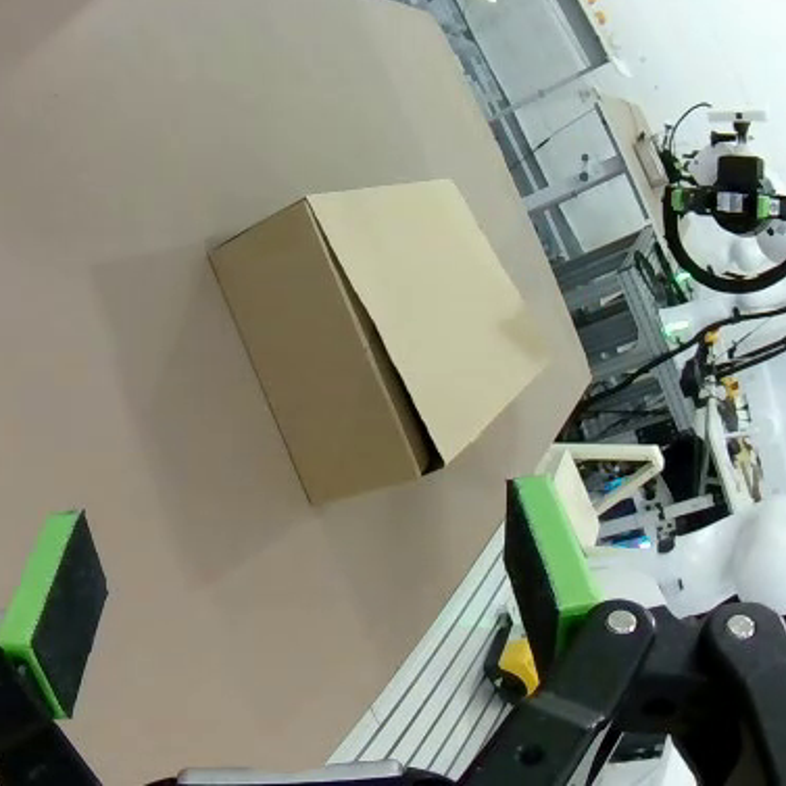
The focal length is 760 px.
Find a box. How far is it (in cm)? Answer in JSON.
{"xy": [393, 338], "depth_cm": 45.0}
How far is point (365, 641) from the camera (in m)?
0.47
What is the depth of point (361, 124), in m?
0.73
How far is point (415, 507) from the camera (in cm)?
57.3
